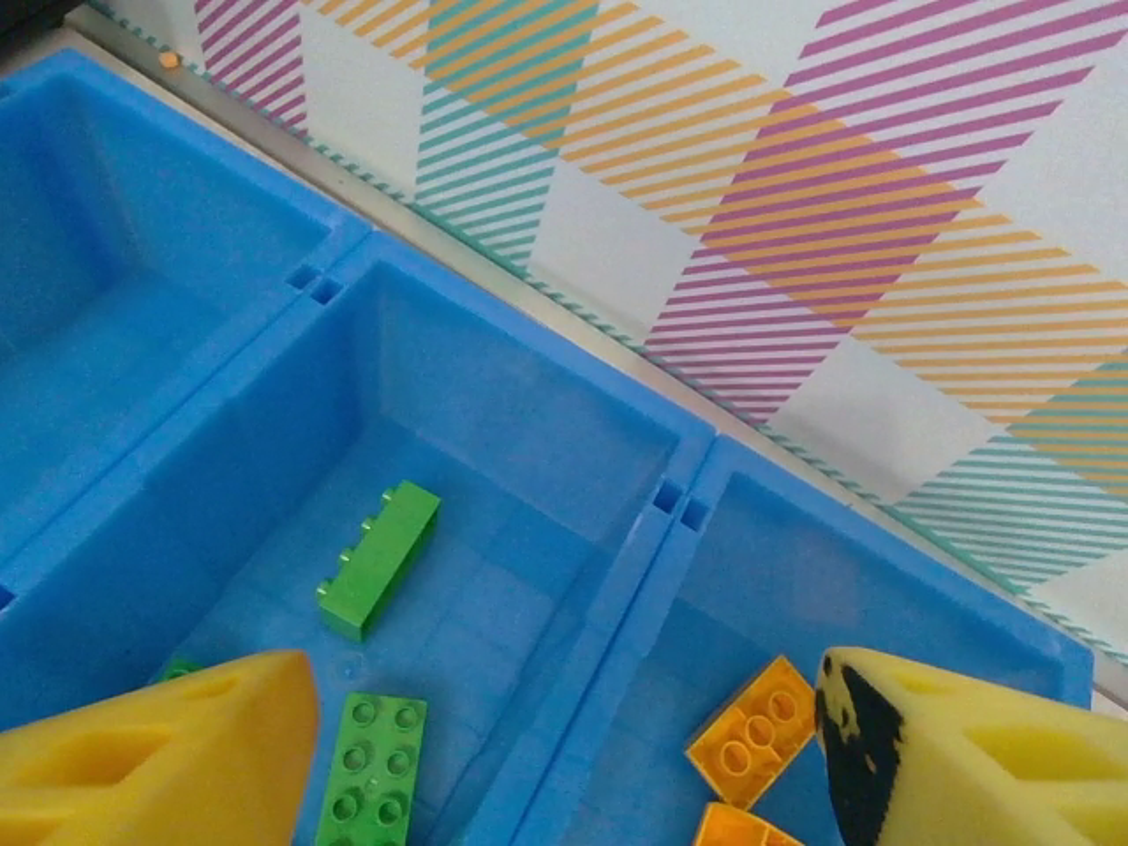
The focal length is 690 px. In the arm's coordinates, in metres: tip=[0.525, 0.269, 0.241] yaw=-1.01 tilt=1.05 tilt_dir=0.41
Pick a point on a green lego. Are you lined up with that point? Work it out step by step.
Green lego: pixel (365, 809)
Going straight down, the gripper lands at: (430, 804)
Error right in the picture ≈ -0.025 m
Error up in the picture ≈ -0.003 m
Picture right, in the arm's axes = (cos(yaw), sin(yaw)) = (cos(-1.01), sin(-1.01)) = (0.532, -0.847)
Picture up, in the arm's axes = (-sin(yaw), cos(yaw)) = (0.847, 0.532)
Move = error right × picture right + error up × picture up = -0.025 × (0.532, -0.847) + (-0.003) × (0.847, 0.532) = (-0.016, 0.020) m
Target = tip + move = (0.525, 0.269) + (-0.016, 0.020) = (0.509, 0.289) m
Length of the move = √((-0.016)² + 0.020²) = 0.026 m
Lined up (within 0.02 m)? 0.026 ≥ 0.02, so no
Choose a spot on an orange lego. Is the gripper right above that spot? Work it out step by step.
Orange lego: pixel (758, 735)
Going straight down, the gripper lands at: (430, 804)
Error right in the picture ≈ 0.135 m
Error up in the picture ≈ 0.025 m
Picture right, in the arm's axes = (cos(yaw), sin(yaw)) = (cos(-1.01), sin(-1.01)) = (0.532, -0.847)
Picture up, in the arm's axes = (-sin(yaw), cos(yaw)) = (0.847, 0.532)
Move = error right × picture right + error up × picture up = 0.135 × (0.532, -0.847) + 0.025 × (0.847, 0.532) = (0.093, -0.101) m
Target = tip + move = (0.525, 0.269) + (0.093, -0.101) = (0.618, 0.168) m
Length of the move = √(0.093² + (-0.101)²) = 0.137 m
Lined up (within 0.02 m)? 0.137 ≥ 0.02, so no
